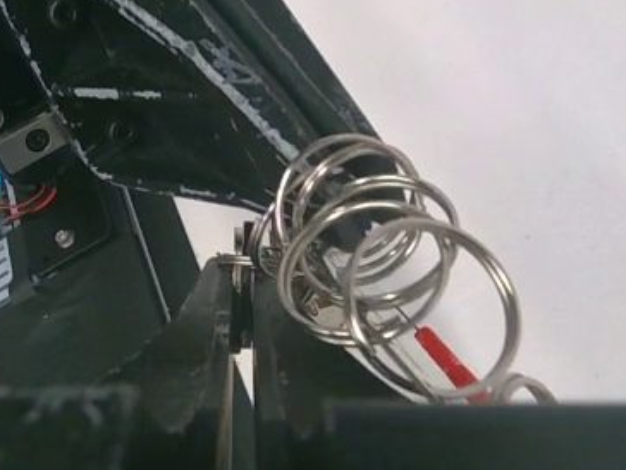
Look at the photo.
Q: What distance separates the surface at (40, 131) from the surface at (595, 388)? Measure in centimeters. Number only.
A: 30.0
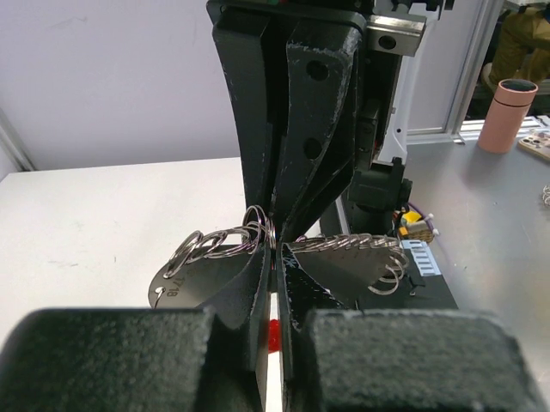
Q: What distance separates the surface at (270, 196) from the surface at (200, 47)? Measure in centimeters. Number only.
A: 60.0
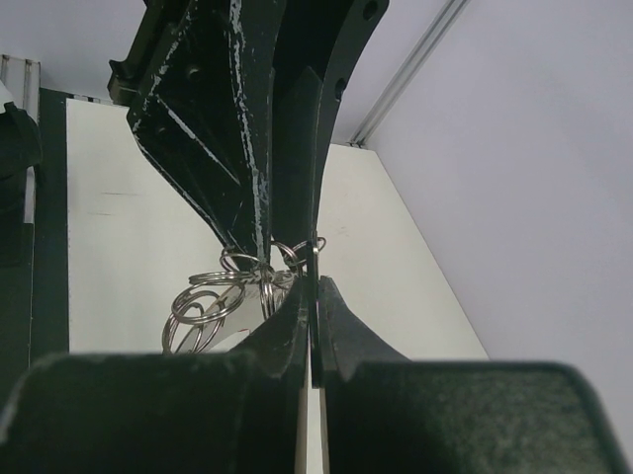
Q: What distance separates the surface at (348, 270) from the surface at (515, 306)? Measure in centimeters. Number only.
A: 31.8
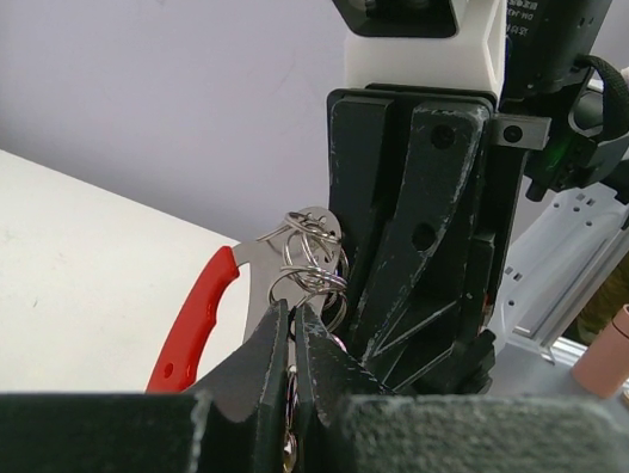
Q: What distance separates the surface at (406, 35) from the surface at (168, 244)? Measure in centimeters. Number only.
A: 55.7
